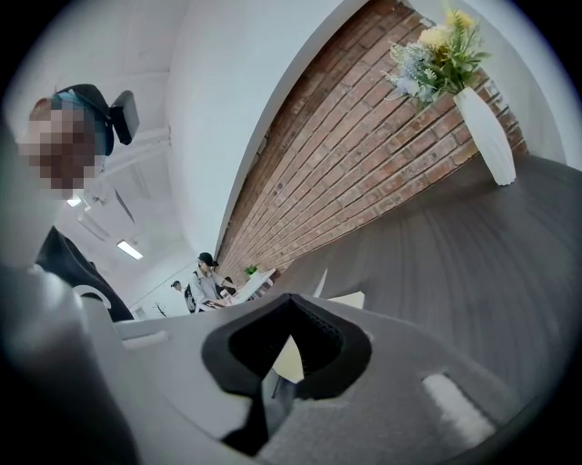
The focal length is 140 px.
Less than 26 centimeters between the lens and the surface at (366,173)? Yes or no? no
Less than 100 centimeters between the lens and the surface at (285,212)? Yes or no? yes
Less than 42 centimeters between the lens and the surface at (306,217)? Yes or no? no
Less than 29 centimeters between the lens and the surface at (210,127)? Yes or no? no
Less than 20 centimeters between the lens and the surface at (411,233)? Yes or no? no
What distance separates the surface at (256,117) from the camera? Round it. The camera is 49 centimeters from the surface at (256,117).
